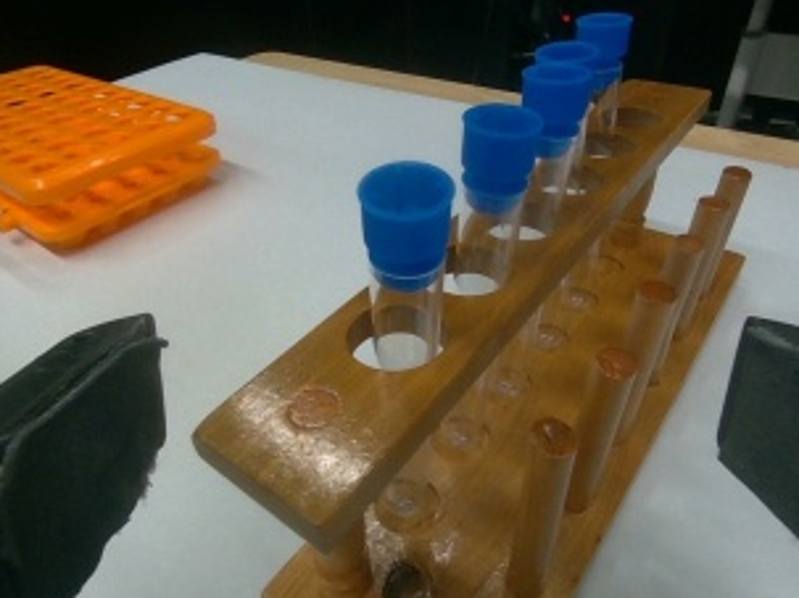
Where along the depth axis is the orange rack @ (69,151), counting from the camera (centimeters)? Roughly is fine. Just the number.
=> 33
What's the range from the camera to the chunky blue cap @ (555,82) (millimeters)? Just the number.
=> 132
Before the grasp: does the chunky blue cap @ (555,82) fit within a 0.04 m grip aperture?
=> yes
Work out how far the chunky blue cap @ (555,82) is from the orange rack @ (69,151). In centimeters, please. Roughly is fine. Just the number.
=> 30
